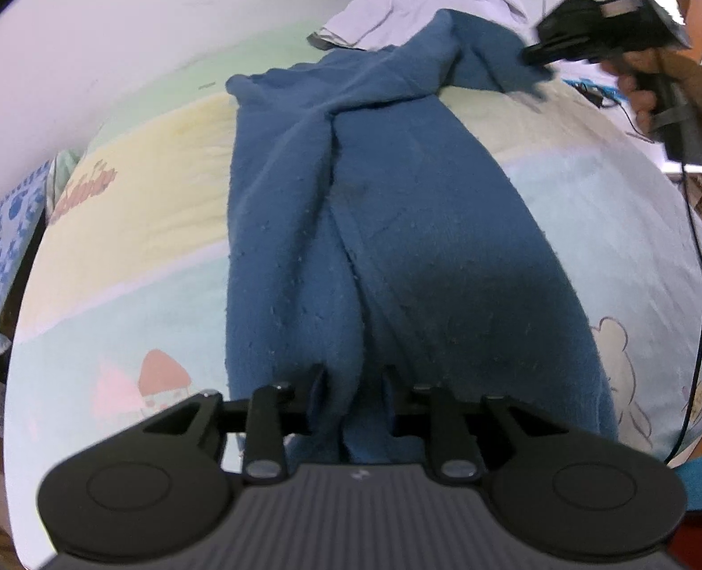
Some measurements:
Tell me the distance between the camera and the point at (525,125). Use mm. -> 290 mm.
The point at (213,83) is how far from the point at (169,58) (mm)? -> 209 mm.
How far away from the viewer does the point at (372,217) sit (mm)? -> 205 mm.
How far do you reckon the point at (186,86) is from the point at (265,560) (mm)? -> 615 mm.
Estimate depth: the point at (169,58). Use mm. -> 480 mm.
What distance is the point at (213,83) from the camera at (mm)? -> 426 mm.
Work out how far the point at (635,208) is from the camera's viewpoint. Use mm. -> 221 mm.
